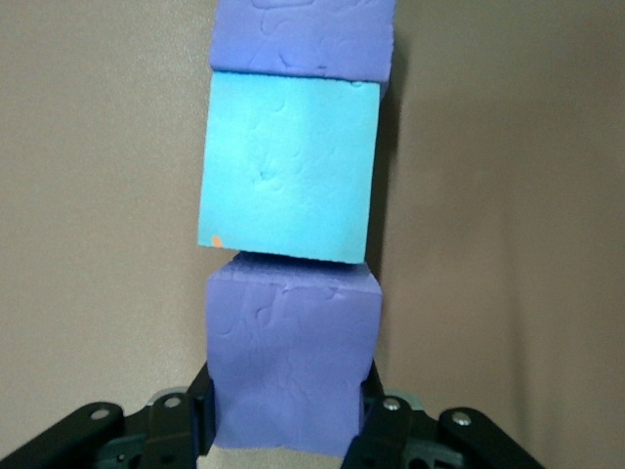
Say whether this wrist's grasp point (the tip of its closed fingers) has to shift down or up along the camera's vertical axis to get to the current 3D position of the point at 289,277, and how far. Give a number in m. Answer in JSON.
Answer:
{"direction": "up", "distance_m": 0.049}

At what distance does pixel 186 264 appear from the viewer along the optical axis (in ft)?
0.615

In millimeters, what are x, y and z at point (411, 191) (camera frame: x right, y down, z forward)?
(49, -24, 191)

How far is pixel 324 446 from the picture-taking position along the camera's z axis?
5.10 inches

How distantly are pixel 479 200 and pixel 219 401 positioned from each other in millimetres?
153

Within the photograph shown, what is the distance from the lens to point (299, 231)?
0.425ft

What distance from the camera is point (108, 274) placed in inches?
7.32

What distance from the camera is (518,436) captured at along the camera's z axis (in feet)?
0.663

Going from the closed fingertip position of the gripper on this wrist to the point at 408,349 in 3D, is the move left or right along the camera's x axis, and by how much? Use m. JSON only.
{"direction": "right", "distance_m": 0.059}

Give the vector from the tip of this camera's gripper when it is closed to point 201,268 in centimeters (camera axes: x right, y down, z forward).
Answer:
(-4.6, -4.8, 2.4)

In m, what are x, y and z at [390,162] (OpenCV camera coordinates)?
(0.037, -0.038, 0.190)

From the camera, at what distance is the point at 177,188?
0.607 feet

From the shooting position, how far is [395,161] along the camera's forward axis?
190mm

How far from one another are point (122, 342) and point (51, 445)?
3.92 inches

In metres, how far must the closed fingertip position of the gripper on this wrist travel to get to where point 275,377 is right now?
0.040

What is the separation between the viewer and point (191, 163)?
7.27 inches

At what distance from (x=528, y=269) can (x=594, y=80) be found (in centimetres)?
10.3

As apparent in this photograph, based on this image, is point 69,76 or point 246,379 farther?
point 69,76

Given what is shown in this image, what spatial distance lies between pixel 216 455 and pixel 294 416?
0.094 m

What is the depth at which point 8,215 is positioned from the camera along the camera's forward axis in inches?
7.16

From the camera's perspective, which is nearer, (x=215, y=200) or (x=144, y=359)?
(x=215, y=200)

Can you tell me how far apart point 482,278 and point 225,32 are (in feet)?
0.537

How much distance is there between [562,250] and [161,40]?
0.229m

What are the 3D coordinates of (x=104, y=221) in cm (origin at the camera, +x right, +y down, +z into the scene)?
(-10.3, -0.9, 18.4)

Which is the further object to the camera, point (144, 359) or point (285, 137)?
point (144, 359)
